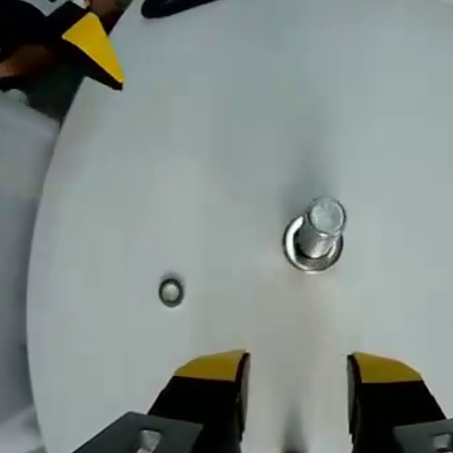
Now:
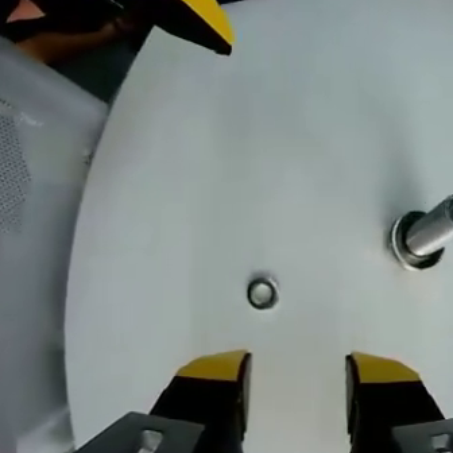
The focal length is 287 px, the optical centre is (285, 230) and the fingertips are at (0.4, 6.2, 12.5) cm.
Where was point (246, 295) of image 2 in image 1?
[158, 293]
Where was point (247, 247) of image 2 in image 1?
[160, 250]
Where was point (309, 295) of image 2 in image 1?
[211, 295]
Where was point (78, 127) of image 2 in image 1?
[33, 145]
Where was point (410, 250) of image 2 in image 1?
[302, 252]
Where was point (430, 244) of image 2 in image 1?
[310, 248]
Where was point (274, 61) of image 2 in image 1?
[200, 72]
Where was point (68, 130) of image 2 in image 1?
[24, 149]
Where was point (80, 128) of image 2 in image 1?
[35, 147]
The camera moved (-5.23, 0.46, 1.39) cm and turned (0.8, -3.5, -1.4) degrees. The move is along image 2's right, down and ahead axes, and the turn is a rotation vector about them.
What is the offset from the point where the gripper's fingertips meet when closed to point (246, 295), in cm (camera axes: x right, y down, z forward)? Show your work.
Same point in image 1: (158, 293)
Lens distortion: too large to triangulate
Estimated depth: about 16.7 cm
Right of the camera = (x - centre x) * depth / focal length = (246 - 285) * 16.7 / 287 = -2.3 cm
Down from the camera = (y - centre y) * depth / focal length = (295 - 230) * 16.7 / 287 = 3.8 cm
From the fingertips = (right, down, depth) - fingertips = (-2.3, 3.8, 16.7) - (0.4, 6.2, 12.5) = (-2.7, -2.4, 4.2) cm
Between the fingers? no
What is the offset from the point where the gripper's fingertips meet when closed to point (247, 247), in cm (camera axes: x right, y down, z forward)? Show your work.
Same point in image 1: (160, 250)
Lens distortion: too large to triangulate
Estimated depth: about 17.5 cm
Right of the camera = (x - centre x) * depth / focal length = (247 - 285) * 17.5 / 287 = -2.3 cm
Down from the camera = (y - centre y) * depth / focal length = (247 - 230) * 17.5 / 287 = 1.0 cm
From the fingertips = (right, down, depth) - fingertips = (-2.3, 1.0, 17.5) - (0.4, 6.2, 12.5) = (-2.7, -5.2, 5.0) cm
Between the fingers? no
